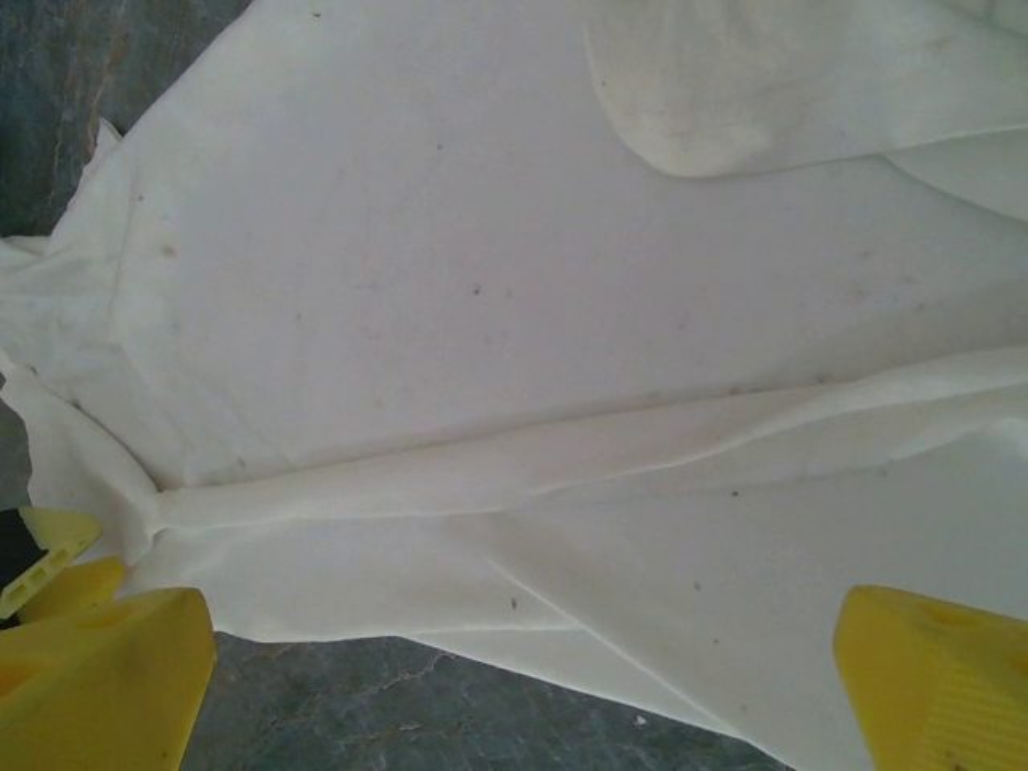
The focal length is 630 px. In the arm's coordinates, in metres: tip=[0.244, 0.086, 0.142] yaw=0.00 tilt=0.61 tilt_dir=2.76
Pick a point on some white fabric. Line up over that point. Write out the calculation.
White fabric: at (397, 360)
Where the gripper would land: (742, 414)
Gap right in the picture ~ -0.142 m
Gap up in the picture ~ 0.002 m
Picture right, in the arm's axes = (cos(yaw), sin(yaw)) = (cos(0.00), sin(0.00)) = (1.000, 0.000)
Picture up, in the arm's axes = (-sin(yaw), cos(yaw)) = (0.000, 1.000)
Move = gap right * picture right + gap up * picture up = -0.142 * (1.000, 0.000) + 0.002 * (0.000, 1.000) = (-0.142, 0.002) m
Goal = tip + move = (0.244, 0.086) + (-0.142, 0.002) = (0.102, 0.088) m
Distance to move = sqrt((-0.142)**2 + 0.002**2) = 0.142 m
Lined up to begin with (within 0.02 m)? 0.142 >= 0.02, so no
